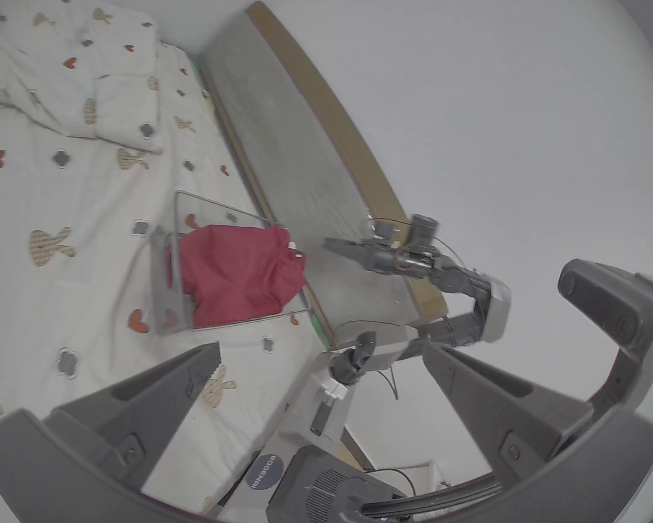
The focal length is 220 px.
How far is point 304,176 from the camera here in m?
0.664

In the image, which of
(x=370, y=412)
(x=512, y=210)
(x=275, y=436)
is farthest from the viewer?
(x=370, y=412)

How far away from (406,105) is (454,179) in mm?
314

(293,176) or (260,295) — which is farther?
(293,176)

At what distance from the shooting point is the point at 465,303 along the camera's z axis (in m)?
0.701

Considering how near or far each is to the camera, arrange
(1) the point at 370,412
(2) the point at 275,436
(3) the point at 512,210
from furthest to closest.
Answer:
1. (1) the point at 370,412
2. (3) the point at 512,210
3. (2) the point at 275,436

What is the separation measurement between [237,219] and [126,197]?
0.324 metres

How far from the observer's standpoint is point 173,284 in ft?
0.886

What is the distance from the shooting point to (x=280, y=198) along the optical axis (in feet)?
2.335

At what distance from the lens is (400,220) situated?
0.687 metres

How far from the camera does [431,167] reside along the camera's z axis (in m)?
0.653

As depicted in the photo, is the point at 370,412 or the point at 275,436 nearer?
the point at 275,436

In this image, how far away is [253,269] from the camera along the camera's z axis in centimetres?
43.2

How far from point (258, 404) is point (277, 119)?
0.840 metres

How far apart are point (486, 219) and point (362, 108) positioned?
58.9 cm

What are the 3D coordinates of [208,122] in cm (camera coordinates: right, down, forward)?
(-43.9, -50.7, 64.2)

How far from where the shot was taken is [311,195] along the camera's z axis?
0.672 metres

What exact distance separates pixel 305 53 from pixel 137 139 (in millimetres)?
737

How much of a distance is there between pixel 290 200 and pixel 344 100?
1.464 feet

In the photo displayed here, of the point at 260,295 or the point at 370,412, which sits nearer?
the point at 260,295

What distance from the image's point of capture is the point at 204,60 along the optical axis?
0.673 m

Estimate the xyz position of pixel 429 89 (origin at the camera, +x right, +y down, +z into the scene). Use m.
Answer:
(0.374, -0.597, 0.586)

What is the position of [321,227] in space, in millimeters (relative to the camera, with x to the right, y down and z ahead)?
(-15, -108, 687)
